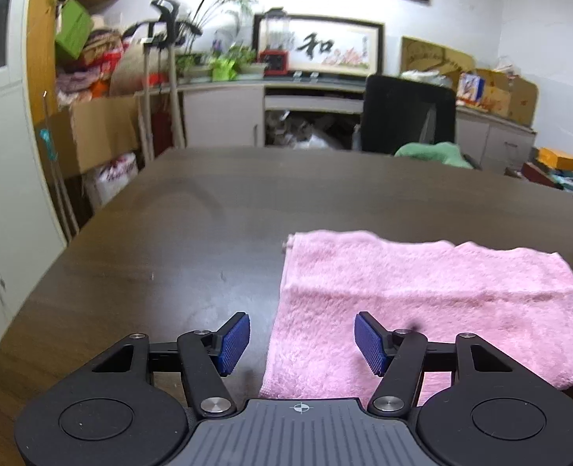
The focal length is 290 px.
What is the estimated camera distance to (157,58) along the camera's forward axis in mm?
1364

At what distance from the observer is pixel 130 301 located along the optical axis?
8.06 inches

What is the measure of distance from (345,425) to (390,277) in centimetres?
17.9

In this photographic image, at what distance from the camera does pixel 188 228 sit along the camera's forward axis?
0.294 m

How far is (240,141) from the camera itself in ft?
4.848

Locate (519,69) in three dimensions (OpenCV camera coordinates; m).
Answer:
(1.527, -1.138, 1.261)

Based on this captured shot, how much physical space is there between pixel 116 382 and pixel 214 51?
192.5 centimetres

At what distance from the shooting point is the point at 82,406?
0.050 metres

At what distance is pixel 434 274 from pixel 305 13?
6.641 ft

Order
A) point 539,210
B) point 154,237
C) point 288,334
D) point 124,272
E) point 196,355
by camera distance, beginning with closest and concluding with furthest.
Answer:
point 196,355, point 288,334, point 124,272, point 154,237, point 539,210

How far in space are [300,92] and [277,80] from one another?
139mm

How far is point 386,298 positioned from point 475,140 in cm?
166.3

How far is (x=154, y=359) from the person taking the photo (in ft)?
0.293

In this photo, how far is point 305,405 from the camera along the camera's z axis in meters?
0.060

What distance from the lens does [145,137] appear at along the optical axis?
148.6 centimetres

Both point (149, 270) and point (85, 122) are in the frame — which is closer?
point (149, 270)

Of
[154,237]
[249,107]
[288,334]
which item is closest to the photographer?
[288,334]

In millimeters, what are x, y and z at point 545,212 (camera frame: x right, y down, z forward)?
(468, -46, 379)

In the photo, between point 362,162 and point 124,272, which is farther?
point 362,162

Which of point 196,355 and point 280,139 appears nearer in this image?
point 196,355

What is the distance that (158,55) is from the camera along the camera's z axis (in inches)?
53.17

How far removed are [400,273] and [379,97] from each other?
3.906ft

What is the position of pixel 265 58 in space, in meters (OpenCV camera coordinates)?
(-0.134, -1.018, 1.498)
